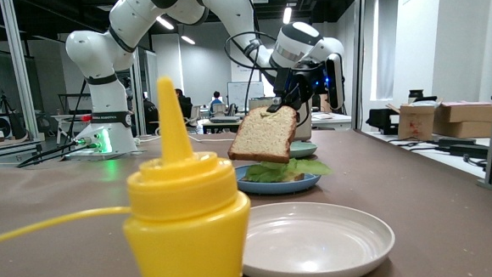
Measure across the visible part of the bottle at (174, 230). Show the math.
True size ≈ 3.8 cm
Edge pixels: (124, 231), (246, 229)
Size in the image = sqrt((246 - 124)^2 + (231 - 229)^2) = 122 px
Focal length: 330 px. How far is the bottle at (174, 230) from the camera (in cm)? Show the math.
Distance from the camera = focal length * true size / size in the image = 330 * 3.8 / 122 = 10.3 cm
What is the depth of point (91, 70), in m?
1.03
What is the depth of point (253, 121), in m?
0.63
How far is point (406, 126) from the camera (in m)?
1.36
